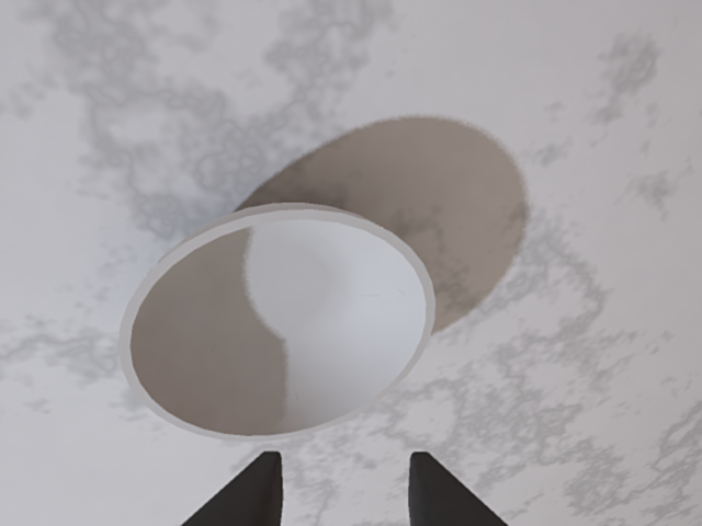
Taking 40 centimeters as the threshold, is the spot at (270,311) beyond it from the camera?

No.

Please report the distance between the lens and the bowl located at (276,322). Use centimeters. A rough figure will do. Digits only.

20

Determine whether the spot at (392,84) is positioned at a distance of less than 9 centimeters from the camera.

No.

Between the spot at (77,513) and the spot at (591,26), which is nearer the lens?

spot at (591,26)

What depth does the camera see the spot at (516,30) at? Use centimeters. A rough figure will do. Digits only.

16

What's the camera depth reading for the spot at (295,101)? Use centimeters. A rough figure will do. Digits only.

16

